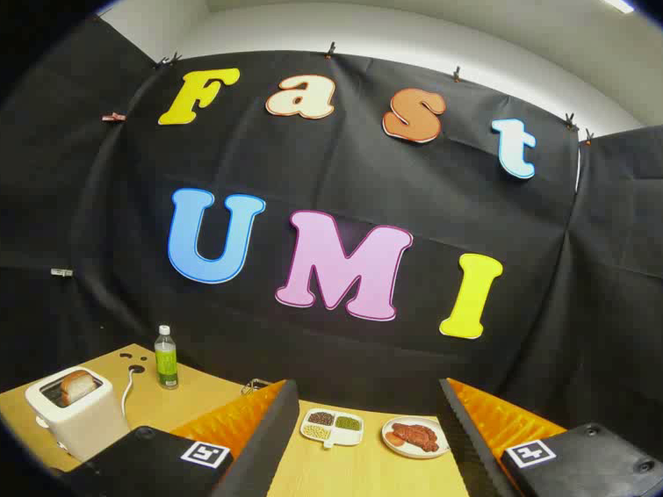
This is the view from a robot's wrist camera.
Report the depth value at the spot at 183,195. In metres, please. Return JSON.
=> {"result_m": 0.868}
Report the depth value at the spot at 422,170. In metres, please. Return JSON.
=> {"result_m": 0.797}
Report the depth value at the spot at 327,62. In metres, please. Return JSON.
=> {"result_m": 0.846}
Report the depth value at the spot at 397,295. In metres, please. Return JSON.
=> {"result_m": 0.784}
Report the depth value at the spot at 406,243. In metres, please. Return JSON.
=> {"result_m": 0.788}
Report the depth value at the spot at 176,387. In metres, please. Return JSON.
=> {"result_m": 0.651}
